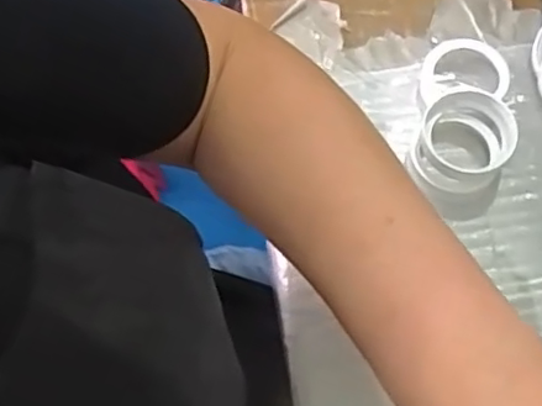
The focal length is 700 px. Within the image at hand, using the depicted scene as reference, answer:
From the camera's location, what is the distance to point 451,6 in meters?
0.45

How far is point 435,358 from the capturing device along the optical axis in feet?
0.75

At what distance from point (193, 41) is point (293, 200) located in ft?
0.28

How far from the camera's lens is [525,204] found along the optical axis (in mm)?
394

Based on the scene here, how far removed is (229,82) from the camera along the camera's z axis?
1.007 ft

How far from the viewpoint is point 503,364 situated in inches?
8.90

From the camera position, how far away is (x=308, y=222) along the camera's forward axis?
0.28 m

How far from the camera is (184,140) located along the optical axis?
0.33m

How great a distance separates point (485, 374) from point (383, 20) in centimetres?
28.6

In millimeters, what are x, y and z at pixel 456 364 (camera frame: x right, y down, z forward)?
(60, 52, 226)

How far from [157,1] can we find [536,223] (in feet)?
0.79

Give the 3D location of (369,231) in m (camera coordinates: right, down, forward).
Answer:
(0.037, 0.010, 0.263)

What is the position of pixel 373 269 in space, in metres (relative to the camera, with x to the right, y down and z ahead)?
(0.038, 0.024, 0.257)

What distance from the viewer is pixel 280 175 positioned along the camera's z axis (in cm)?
28.3

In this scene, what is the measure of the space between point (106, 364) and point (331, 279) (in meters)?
0.10

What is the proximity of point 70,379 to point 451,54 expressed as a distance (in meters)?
0.32

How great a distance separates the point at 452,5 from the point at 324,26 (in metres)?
0.09

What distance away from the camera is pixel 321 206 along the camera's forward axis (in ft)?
0.90
